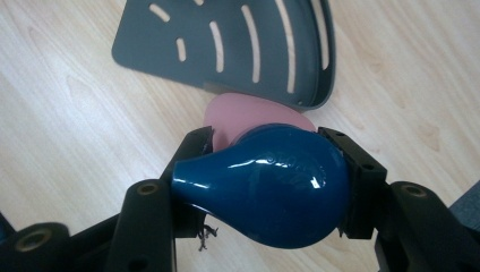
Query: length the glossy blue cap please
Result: The maximum extent of the glossy blue cap is roughly 5.3 cm.
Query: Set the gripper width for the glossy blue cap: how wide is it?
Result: The true width of the glossy blue cap is 3.7 cm.
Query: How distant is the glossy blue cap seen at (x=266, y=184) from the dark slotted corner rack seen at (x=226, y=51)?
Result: As the crow flies, the dark slotted corner rack to the glossy blue cap is 22.0 cm.
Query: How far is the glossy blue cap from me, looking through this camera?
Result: The estimated depth of the glossy blue cap from the camera is 7.4 cm.
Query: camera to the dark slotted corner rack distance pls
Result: The camera sees the dark slotted corner rack at a depth of 26.6 cm.
